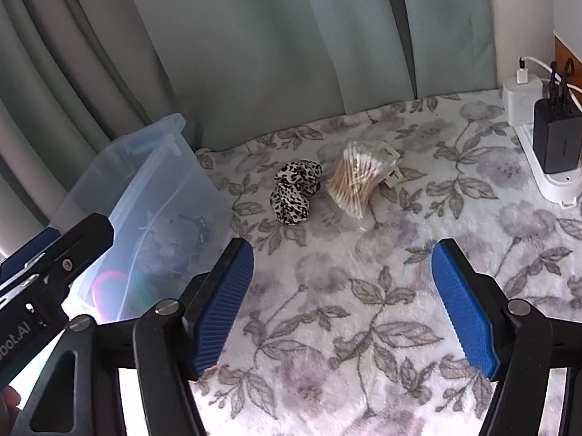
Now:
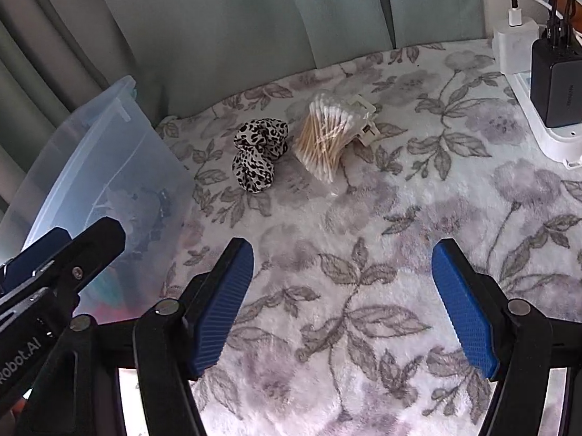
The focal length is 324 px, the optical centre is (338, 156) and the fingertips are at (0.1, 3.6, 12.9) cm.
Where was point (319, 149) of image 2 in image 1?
[351, 190]
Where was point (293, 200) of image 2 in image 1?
[326, 233]
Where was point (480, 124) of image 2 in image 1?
[489, 170]
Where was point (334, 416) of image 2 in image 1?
[361, 413]
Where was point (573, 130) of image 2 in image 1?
[568, 175]
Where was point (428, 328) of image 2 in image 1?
[441, 339]
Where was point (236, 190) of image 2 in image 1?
[273, 222]
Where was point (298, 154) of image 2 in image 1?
[331, 193]
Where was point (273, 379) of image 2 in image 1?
[308, 383]
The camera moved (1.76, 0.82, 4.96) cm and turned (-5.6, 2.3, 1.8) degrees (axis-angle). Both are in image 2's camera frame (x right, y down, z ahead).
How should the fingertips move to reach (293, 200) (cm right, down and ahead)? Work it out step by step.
Match in image 1: (326, 233)
Lens distortion: small
Corrected for the turn = (326, 233) rotated by (5.6, -2.3, -1.8) degrees = (315, 201)
Parallax in x = 315 - 293 = 22 px
Pixels from centre = 315 - 338 = -23 px
Depth = (focal length * move right - pixels from centre * move ahead) / parallax = (324 * 1.76 - (-23) * 4.96) / 22 = (570.24 - (-114.08)) / 22 = 684.32 / 22 = 31.1 cm
Right of the camera = (x - centre x) * depth / focal length = (293 - 338) * 31.1 / 324 = -4.3 cm
Down from the camera = (y - centre y) * depth / focal length = (200 - 156) * 31.1 / 324 = 4.2 cm
Offset = (right, down, depth) - fingertips = (-4.3, 4.2, 31.1) - (0.1, 3.6, 12.9) = (-4.4, 0.6, 18.2) cm
Would closing now pinch that exact spot? no
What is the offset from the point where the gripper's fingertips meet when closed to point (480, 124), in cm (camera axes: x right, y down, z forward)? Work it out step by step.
Match in image 1: (489, 170)
Lens distortion: too large to triangulate
Depth by eye: about 29.1 cm
Right of the camera: about 13.7 cm
Down from the camera: about -3.1 cm
Offset = (right, down, depth) - fingertips = (13.7, -3.1, 29.1) - (0.1, 3.6, 12.9) = (13.6, -6.7, 16.2) cm
Would closing now pinch that exact spot? no
